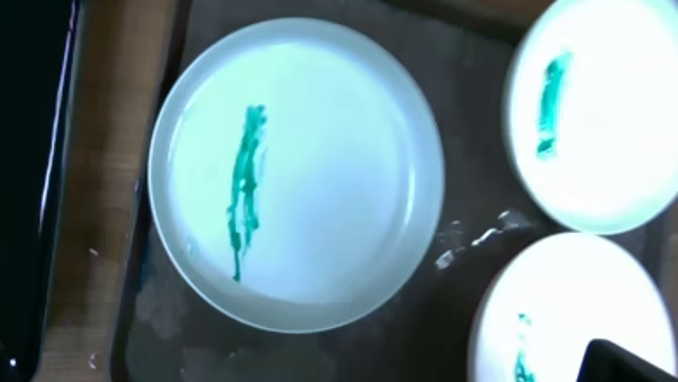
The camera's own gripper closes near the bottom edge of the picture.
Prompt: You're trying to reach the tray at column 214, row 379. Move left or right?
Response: Left.

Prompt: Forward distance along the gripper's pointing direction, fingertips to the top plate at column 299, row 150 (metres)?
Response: 0.252 m.

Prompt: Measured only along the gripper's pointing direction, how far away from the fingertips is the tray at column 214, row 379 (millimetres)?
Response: 177 mm.

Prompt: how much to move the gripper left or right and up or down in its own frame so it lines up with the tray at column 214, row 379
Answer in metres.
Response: Left: 0.050 m, down: 0.187 m.

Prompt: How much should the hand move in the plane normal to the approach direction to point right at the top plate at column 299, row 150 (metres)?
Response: Right: 0.001 m, down: 0.071 m.

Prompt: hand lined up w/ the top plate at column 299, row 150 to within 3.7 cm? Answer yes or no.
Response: No.

